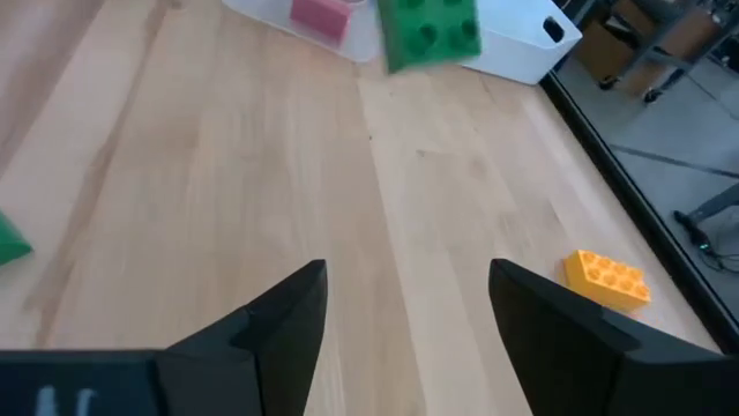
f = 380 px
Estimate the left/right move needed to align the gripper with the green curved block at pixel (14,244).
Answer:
Close to 0.17 m left.
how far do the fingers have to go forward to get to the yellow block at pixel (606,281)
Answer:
0.15 m forward.
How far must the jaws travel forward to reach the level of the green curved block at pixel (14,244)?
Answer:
About 0.06 m along the axis.
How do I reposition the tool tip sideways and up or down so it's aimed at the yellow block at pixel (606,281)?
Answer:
Adjust 0.17 m right and 0.10 m down.
